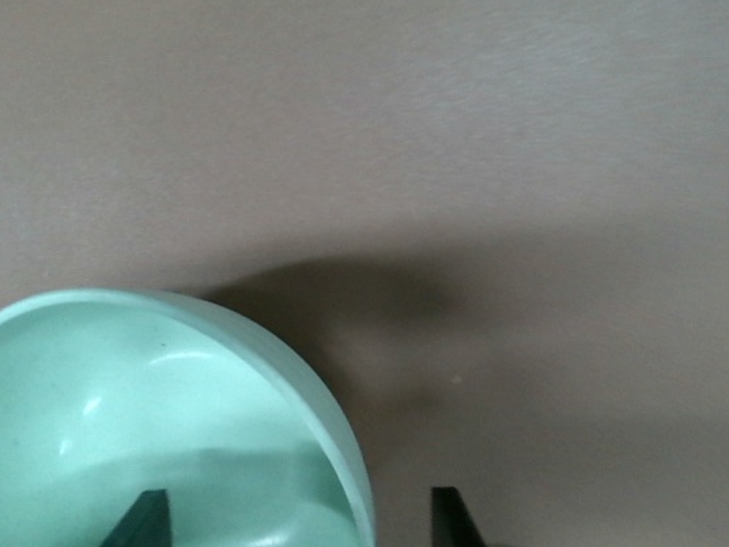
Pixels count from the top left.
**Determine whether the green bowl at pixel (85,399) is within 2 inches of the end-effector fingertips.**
no

